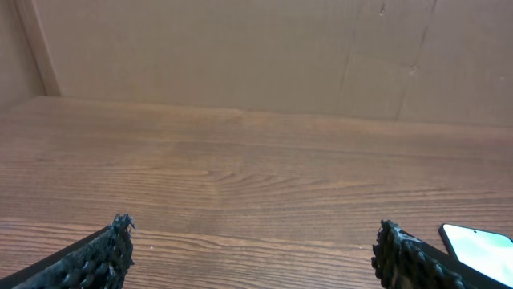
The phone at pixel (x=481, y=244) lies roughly 34 cm from the fingertips.
